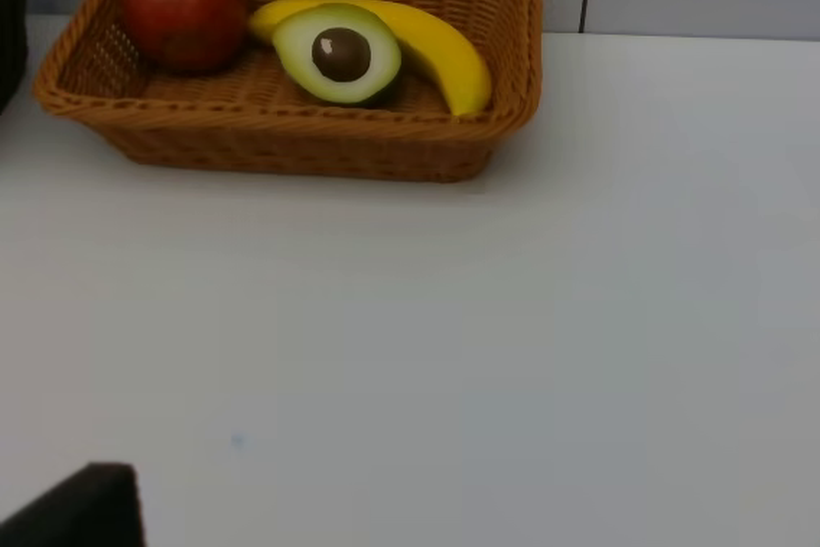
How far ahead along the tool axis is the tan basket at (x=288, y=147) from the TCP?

41.3 centimetres along the approach axis.

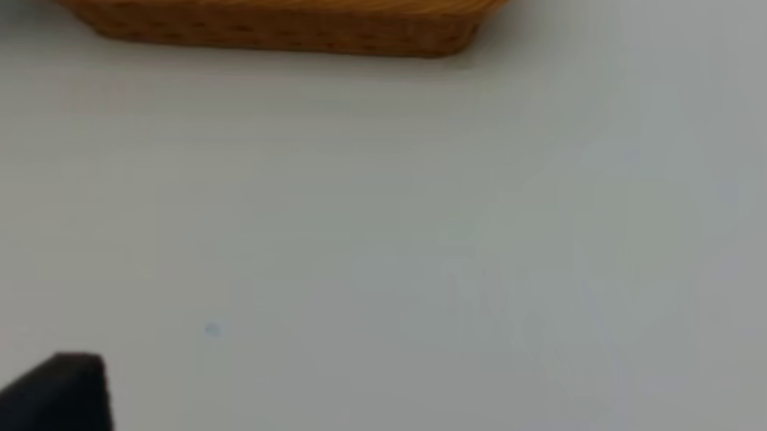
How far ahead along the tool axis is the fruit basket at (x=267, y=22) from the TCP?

41.3 centimetres along the approach axis.

